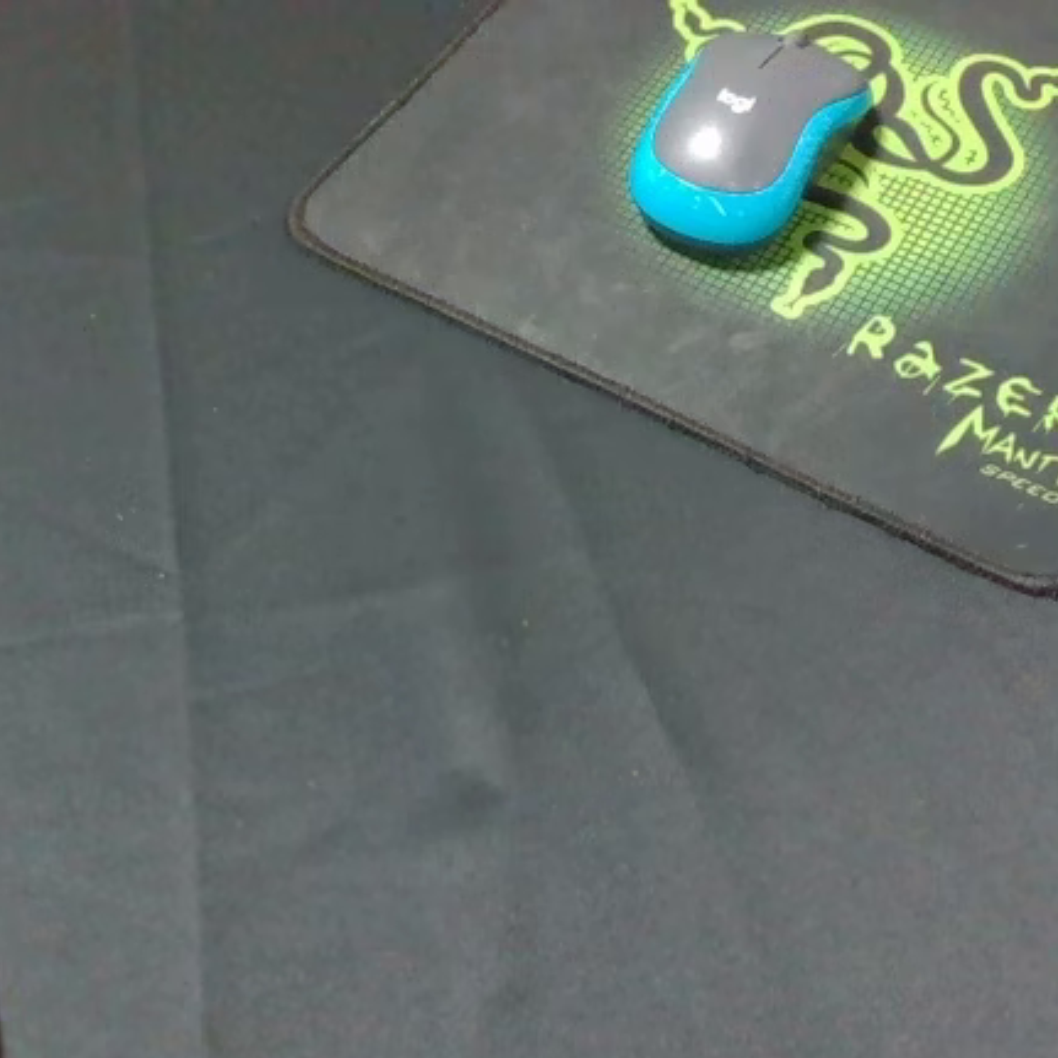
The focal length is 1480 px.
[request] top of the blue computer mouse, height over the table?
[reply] 43 millimeters
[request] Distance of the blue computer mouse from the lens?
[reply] 442 millimeters
